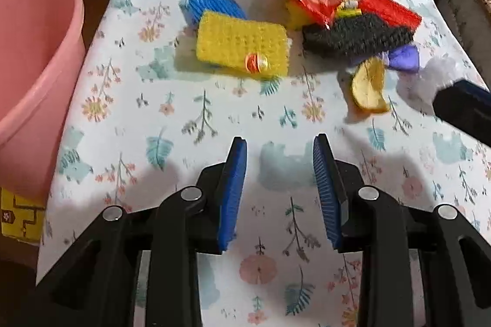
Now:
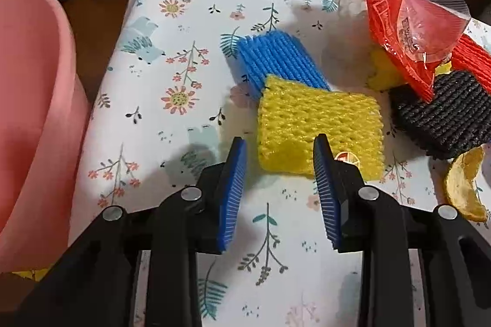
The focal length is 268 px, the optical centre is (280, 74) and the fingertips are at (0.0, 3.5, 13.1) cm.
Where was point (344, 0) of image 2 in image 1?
out of view
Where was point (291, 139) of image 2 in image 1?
[217, 42]
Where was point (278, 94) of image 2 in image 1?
[209, 18]
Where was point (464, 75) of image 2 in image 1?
[367, 15]
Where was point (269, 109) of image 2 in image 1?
[203, 26]
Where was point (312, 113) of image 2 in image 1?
[233, 30]
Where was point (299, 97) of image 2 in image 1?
[225, 21]
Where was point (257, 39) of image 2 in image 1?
out of view
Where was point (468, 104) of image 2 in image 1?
[367, 30]
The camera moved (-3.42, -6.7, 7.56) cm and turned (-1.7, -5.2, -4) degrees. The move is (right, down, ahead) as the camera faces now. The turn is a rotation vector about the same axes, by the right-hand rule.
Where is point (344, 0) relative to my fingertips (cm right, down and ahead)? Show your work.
In image 1: out of view, so can't triangulate
Estimated depth ≈ 21.4 cm
Right of the camera ≈ 5.3 cm
Down from the camera ≈ -6.2 cm
From the fingertips = (right, down, depth) - fingertips = (5.3, -6.2, 21.4) - (0.0, 3.5, 13.1) = (5.3, -9.7, 8.3) cm
If I closed now, would that point be between the fingertips? no
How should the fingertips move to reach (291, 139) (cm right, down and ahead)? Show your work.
In image 1: (217, 42)
Lens distortion: small
With the camera's turn undone = (217, 42) rotated by (1.7, 5.2, 4) degrees = (245, 31)
Parallax in y = 31 - 139 = -108 px
Pixels from centre = 31 - 74 = -43 px
Depth = (focal length * move down - pixels from centre * move ahead) / parallax = (268 * (-6.7) - (-43) * 7.56) / (-108) = (-1795.6 - (-325.08)) / (-108) = -1470.52 / (-108) = 13.6 cm
Right of the camera = (x - centre x) * depth / focal length = (291 - 280) * 13.6 / 268 = 0.6 cm
Down from the camera = (y - centre y) * depth / focal length = (139 - 74) * 13.6 / 268 = 3.3 cm
From the fingertips = (right, down, depth) - fingertips = (0.6, 3.3, 13.6) - (0.0, 3.5, 13.1) = (0.6, -0.2, 0.5) cm
If I closed now, would that point be between the fingertips? maybe
